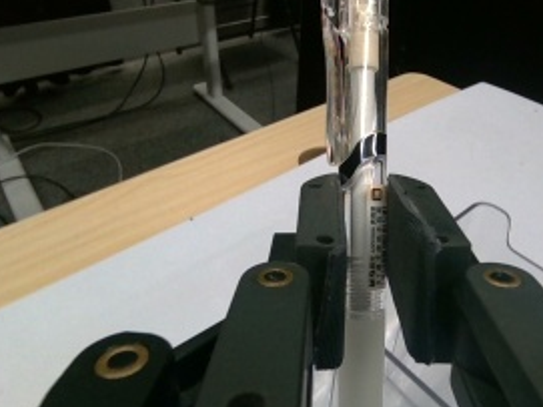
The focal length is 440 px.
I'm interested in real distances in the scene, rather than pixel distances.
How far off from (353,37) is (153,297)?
0.219m

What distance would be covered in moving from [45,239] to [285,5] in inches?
94.02

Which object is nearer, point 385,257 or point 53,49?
point 385,257

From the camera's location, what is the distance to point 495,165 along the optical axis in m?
0.366

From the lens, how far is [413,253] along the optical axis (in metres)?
0.081

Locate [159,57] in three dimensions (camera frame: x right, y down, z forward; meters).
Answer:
(-0.508, -0.678, 2.110)

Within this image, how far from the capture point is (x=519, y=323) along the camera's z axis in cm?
5.7

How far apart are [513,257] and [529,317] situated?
26.2 cm

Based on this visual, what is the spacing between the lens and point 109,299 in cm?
27.2

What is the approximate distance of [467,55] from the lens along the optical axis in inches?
31.88

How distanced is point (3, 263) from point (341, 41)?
0.311m

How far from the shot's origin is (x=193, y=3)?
5.188 feet

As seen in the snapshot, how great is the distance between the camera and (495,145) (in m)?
0.390

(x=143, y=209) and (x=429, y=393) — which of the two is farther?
(x=143, y=209)

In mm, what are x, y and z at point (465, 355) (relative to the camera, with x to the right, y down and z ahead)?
(34, 26, 71)

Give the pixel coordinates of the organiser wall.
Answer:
[529, 269]

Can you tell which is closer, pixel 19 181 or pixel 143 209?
pixel 143 209

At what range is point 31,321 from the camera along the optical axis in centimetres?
26.3
